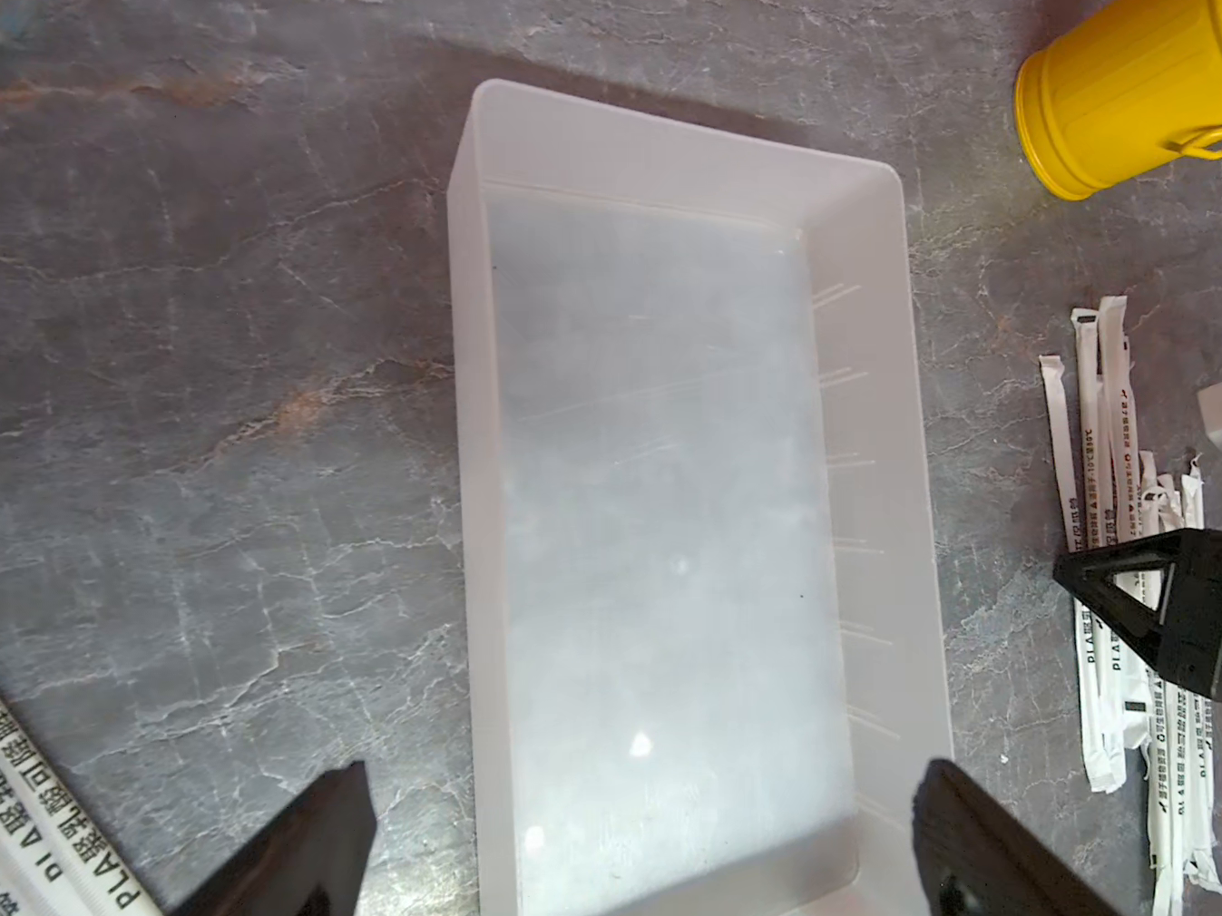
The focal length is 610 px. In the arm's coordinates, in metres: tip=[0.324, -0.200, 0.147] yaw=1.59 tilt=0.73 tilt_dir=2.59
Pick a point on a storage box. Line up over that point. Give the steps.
Storage box: at (708, 666)
Spot straight below the gripper: (483, 655)
Offset right in the picture ~ 0.094 m
Offset up in the picture ~ -0.013 m
Picture right, in the arm's axes = (cos(yaw), sin(yaw)) = (cos(1.59), sin(1.59)) = (-0.019, 1.000)
Picture up, in the arm's axes = (-sin(yaw), cos(yaw)) = (-1.000, -0.019)
Move = offset right * picture right + offset up * picture up = 0.094 * (-0.019, 1.000) + (-0.013) * (-1.000, -0.019) = (0.011, 0.094) m
Target = tip + move = (0.324, -0.200) + (0.011, 0.094) = (0.335, -0.106) m
Length of the move = sqrt(0.011**2 + 0.094**2) = 0.095 m
Lined up before moving (within 0.02 m)? 0.095 >= 0.02, so no
